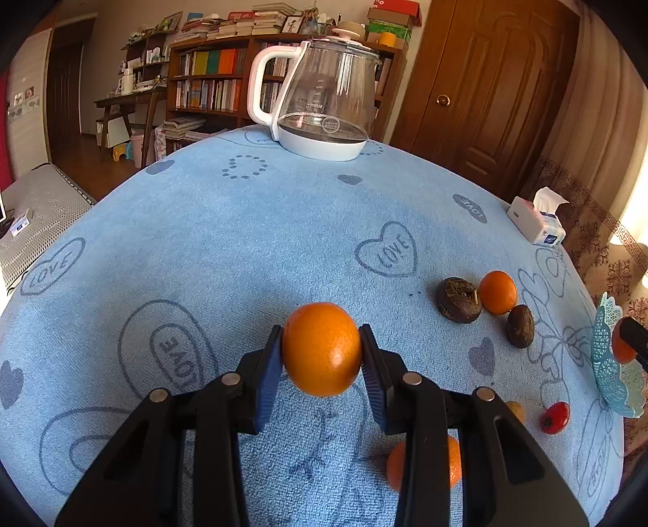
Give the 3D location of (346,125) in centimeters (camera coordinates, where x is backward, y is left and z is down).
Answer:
(-31.3, -3.5, -20.2)

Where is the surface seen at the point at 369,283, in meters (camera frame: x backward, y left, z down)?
(-0.185, -0.037, 0.012)

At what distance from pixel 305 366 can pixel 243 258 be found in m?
0.105

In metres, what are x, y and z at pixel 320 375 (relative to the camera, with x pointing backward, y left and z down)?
(-0.094, 0.000, 0.043)

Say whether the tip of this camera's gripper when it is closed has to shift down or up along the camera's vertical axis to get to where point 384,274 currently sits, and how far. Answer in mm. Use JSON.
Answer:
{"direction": "up", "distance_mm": 29}

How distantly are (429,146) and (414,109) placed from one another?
0.731ft

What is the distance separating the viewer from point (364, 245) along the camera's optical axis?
215 millimetres

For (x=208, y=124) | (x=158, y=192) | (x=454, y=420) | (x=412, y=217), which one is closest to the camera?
(x=454, y=420)

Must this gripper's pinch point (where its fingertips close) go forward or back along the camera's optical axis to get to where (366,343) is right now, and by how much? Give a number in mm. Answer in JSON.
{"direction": "back", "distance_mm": 29}

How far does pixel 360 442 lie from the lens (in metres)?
0.106

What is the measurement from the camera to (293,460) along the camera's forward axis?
9.3 centimetres

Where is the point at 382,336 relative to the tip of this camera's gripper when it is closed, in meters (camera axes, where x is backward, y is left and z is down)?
(-0.026, -0.040, 0.010)

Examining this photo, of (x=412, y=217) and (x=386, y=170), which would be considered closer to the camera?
(x=412, y=217)

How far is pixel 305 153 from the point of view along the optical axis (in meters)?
0.331

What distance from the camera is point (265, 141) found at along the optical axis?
33.9 centimetres

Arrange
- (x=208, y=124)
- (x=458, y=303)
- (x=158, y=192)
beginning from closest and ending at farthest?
(x=458, y=303)
(x=158, y=192)
(x=208, y=124)

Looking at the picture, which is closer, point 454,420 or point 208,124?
point 454,420

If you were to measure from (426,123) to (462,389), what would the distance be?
1.365 metres

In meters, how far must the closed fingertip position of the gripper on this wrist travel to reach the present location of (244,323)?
0.047

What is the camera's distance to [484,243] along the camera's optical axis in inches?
10.71

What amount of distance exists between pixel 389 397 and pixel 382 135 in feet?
4.545

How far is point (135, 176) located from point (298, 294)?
232 mm

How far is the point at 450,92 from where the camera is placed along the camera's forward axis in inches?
36.50

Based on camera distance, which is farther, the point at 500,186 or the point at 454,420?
the point at 500,186

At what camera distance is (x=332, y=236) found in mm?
214

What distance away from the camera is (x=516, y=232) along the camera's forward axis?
1.091 feet

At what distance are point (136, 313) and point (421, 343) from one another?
189mm
